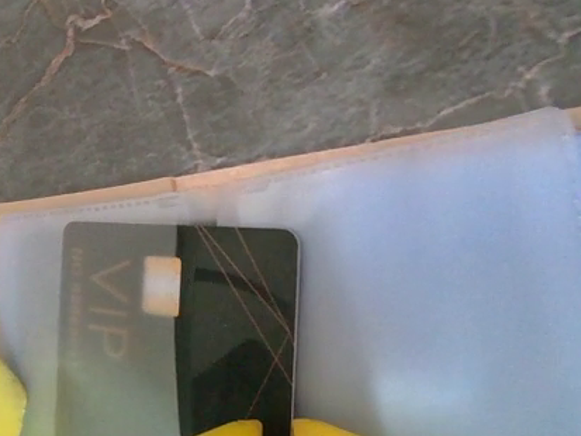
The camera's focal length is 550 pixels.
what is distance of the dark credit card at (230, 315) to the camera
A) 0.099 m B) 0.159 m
A
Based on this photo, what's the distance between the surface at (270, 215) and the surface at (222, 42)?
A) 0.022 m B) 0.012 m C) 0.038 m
C
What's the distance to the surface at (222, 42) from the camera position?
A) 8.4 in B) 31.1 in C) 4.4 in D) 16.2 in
C
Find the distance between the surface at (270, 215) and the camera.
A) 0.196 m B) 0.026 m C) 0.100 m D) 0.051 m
C
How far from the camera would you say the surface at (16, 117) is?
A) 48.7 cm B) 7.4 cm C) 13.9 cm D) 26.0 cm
C
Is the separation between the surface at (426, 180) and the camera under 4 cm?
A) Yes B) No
B
